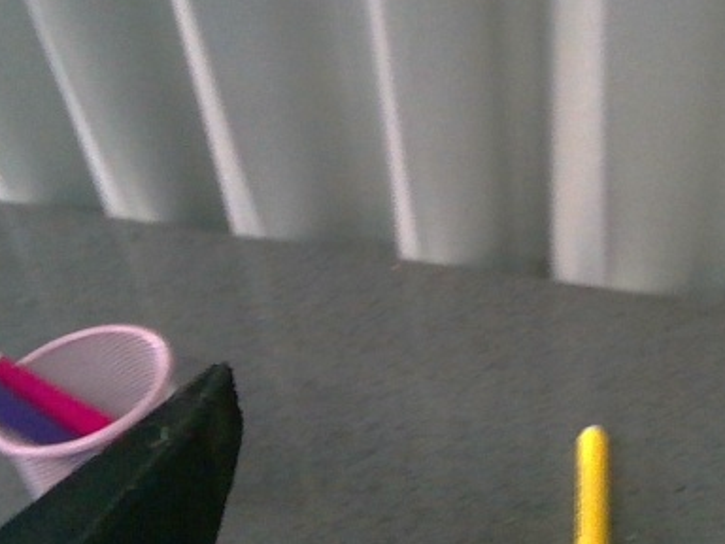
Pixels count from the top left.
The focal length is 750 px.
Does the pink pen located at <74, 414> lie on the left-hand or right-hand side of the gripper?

left

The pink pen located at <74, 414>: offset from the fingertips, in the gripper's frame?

Left: 0.215 meters, down: 0.217 meters, forward: 0.215 meters

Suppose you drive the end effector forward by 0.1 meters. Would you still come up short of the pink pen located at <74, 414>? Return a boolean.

True

